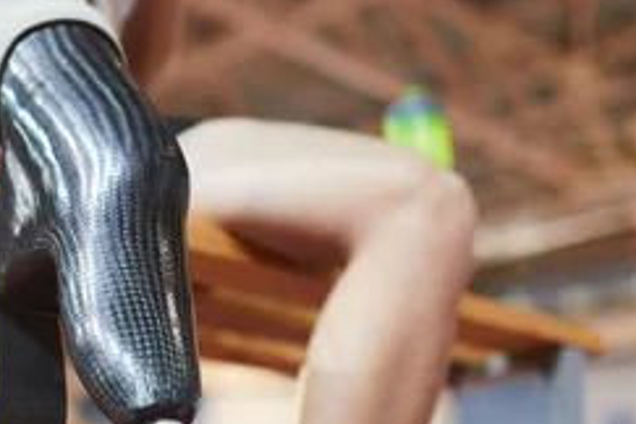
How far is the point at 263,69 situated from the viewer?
6.88 metres

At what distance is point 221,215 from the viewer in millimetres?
1197

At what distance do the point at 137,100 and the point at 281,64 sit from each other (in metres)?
6.05

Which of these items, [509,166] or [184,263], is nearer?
[184,263]

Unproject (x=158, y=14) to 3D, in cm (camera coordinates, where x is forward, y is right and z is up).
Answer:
(133, -15, 19)

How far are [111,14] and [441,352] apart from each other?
440 mm

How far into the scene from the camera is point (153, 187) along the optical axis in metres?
0.78

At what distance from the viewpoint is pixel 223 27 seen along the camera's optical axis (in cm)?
621

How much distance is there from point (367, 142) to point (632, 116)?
650 cm

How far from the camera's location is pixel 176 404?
2.27 feet

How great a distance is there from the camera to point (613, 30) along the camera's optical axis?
674cm

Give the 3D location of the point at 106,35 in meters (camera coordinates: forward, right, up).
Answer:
(0.91, -0.14, 0.11)

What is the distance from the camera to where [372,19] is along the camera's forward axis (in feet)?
20.5

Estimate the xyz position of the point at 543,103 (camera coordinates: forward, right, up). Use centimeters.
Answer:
(716, 114, 55)

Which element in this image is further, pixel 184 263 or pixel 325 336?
pixel 325 336

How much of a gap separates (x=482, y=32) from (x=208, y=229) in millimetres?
5161

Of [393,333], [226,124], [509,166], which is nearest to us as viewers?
[393,333]

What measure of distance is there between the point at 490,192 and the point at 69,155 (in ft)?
26.6

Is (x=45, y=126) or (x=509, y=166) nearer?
(x=45, y=126)

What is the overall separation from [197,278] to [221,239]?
11 centimetres

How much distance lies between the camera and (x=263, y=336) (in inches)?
65.3

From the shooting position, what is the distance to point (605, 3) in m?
6.51

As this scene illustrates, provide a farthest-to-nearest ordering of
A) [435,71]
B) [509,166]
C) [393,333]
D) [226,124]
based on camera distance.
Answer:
[509,166]
[435,71]
[226,124]
[393,333]
